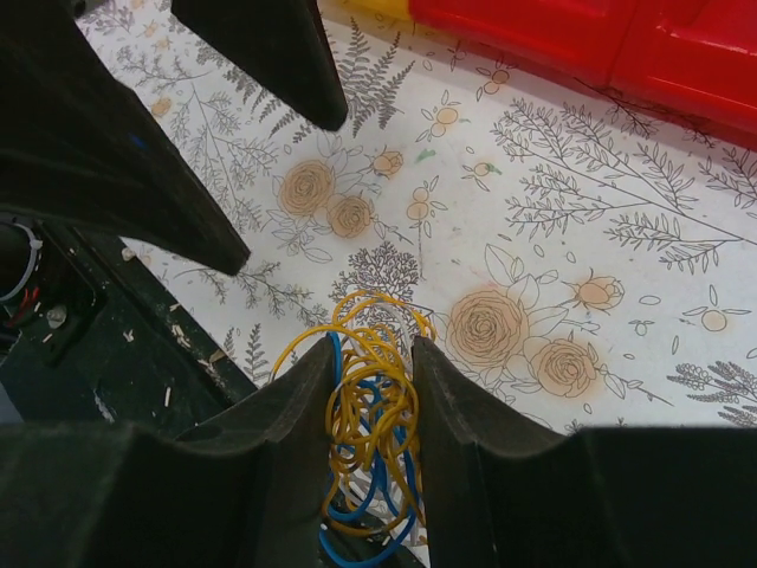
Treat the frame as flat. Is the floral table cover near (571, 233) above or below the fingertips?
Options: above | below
above
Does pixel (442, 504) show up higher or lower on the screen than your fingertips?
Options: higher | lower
lower
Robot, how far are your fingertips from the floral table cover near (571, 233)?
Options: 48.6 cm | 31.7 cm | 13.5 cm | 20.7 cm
13.5 cm
